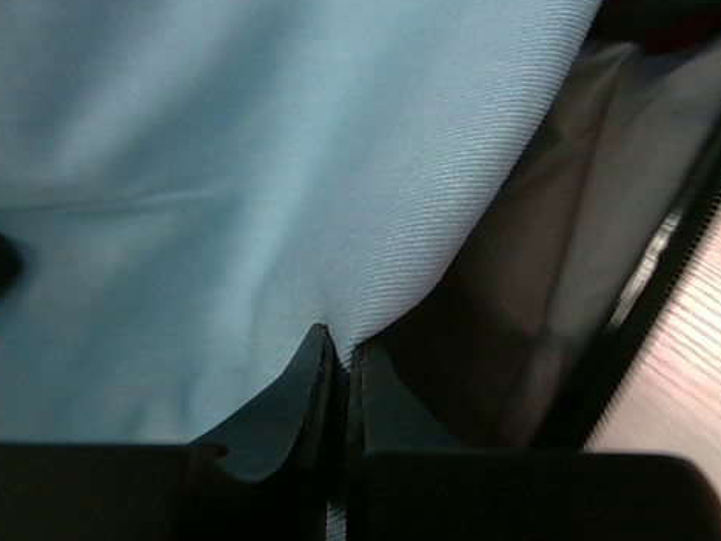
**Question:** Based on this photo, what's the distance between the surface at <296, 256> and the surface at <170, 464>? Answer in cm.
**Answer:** 14 cm.

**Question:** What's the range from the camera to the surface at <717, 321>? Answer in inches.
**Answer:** 9 in.

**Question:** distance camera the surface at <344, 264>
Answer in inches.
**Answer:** 6 in.

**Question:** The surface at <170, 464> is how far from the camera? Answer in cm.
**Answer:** 3 cm.

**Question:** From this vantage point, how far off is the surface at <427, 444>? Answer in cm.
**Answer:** 8 cm.

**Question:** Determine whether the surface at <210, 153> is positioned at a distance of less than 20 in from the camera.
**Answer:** Yes.

